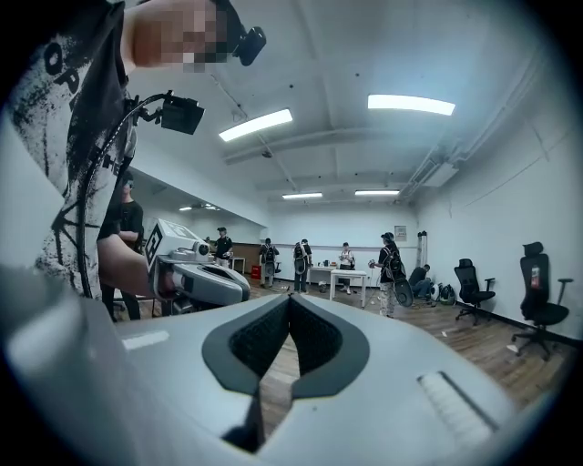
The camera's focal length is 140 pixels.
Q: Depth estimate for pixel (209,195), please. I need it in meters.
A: About 2.96m.
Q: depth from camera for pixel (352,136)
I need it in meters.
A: I'd estimate 2.25m.
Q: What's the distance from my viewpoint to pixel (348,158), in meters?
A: Approximately 2.98m.
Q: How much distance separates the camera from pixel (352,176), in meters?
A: Roughly 3.60m from the viewpoint.
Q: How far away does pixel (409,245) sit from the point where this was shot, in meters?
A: It's 3.75m away.
